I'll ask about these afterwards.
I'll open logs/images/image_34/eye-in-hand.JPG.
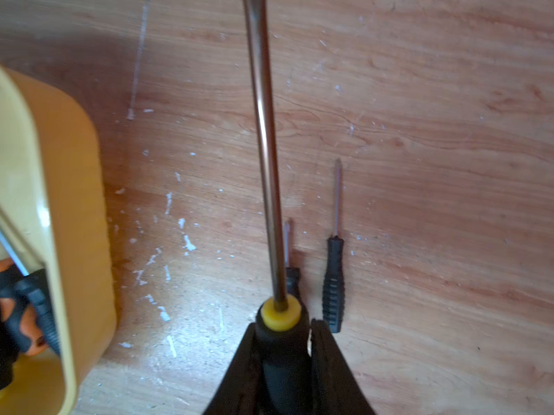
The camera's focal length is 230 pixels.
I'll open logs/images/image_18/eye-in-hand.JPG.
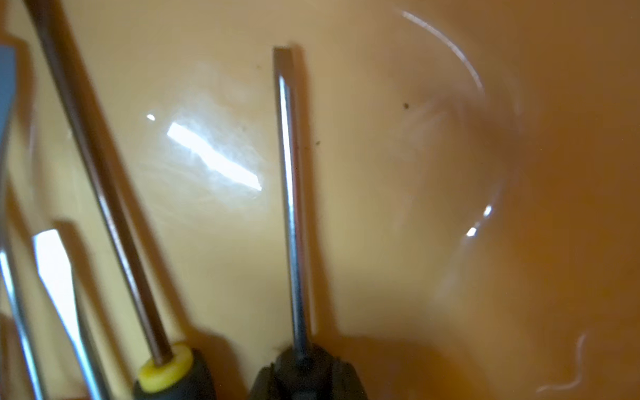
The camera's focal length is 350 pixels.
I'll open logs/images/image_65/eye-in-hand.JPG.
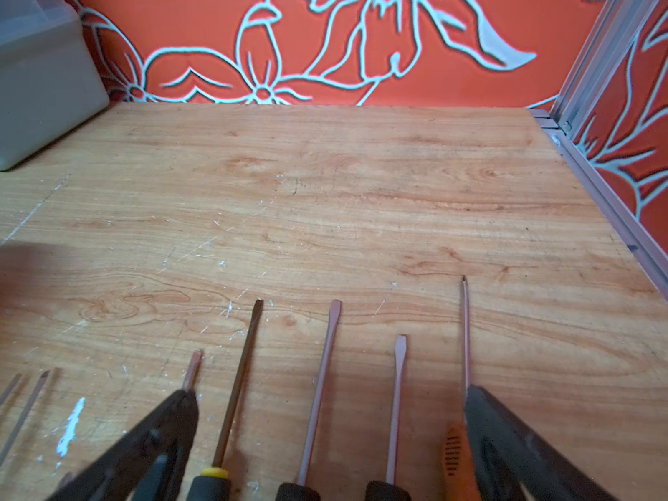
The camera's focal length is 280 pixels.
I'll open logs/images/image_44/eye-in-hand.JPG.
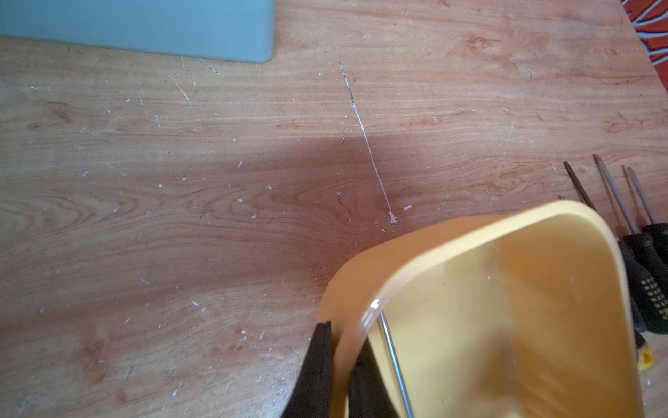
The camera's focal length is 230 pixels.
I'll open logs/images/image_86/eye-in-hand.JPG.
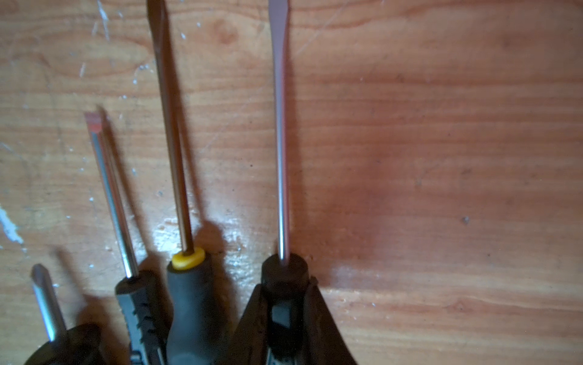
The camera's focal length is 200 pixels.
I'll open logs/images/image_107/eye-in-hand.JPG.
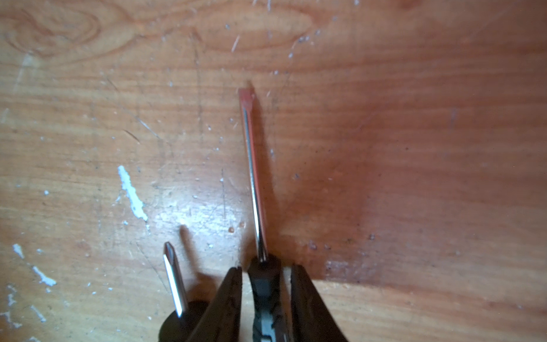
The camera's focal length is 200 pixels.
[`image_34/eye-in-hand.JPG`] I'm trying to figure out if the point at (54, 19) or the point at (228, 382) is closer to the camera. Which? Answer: The point at (228, 382)
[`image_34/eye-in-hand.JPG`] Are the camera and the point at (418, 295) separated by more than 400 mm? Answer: No
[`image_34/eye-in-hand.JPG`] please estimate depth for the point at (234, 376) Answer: About 68 mm
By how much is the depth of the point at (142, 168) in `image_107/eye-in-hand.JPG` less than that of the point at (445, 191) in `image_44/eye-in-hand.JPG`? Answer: 158 mm
